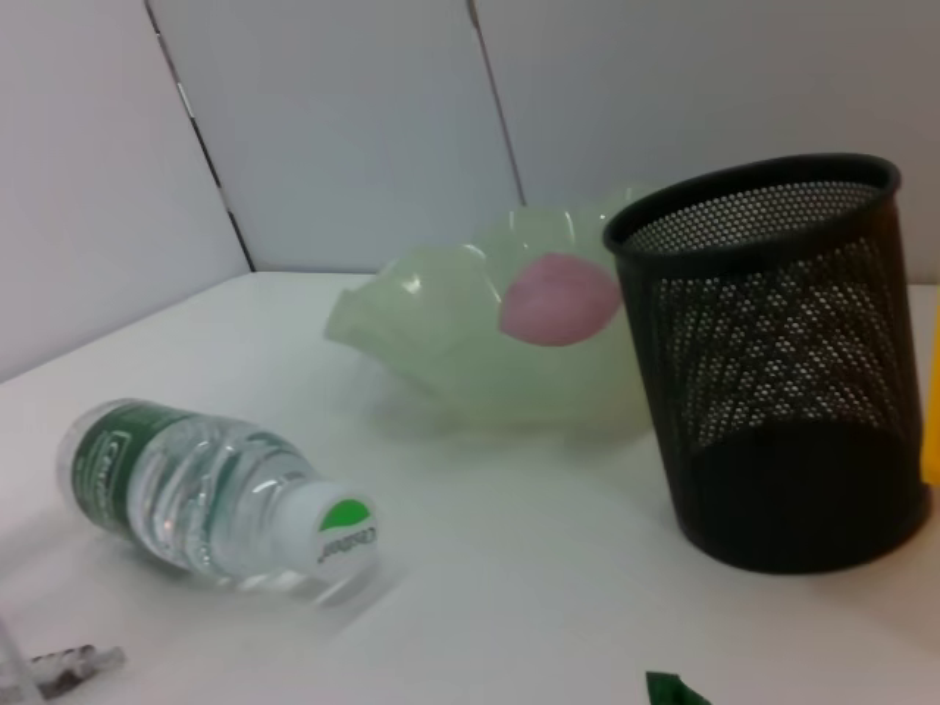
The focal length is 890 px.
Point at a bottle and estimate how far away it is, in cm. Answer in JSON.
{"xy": [213, 492], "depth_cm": 31.5}
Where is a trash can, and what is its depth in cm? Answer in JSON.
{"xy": [761, 270], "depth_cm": 22.6}
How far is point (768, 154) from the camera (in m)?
0.445
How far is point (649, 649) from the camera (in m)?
0.252
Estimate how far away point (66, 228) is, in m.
0.780
